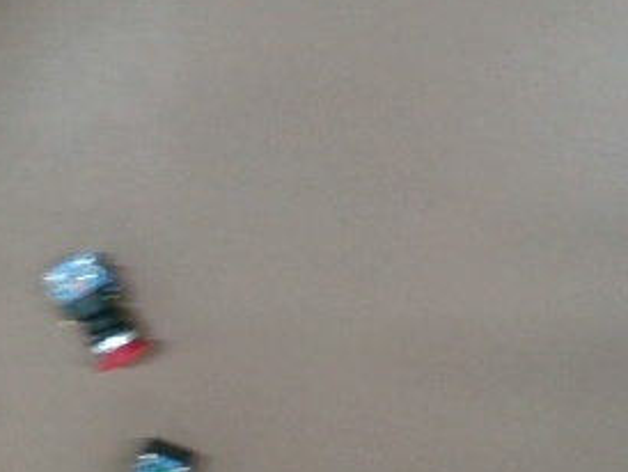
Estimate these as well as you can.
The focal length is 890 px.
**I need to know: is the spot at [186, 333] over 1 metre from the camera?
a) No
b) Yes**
a)

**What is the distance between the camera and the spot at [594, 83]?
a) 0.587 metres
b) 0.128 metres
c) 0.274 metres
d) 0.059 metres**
a)

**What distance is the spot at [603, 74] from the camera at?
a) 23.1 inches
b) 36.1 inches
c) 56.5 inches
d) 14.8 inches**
a)

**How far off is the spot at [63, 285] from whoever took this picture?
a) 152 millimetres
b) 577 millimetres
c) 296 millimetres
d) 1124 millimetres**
b)

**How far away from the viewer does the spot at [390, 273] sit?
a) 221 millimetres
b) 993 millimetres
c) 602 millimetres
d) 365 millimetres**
c)

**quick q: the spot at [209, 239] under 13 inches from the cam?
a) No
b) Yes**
a)

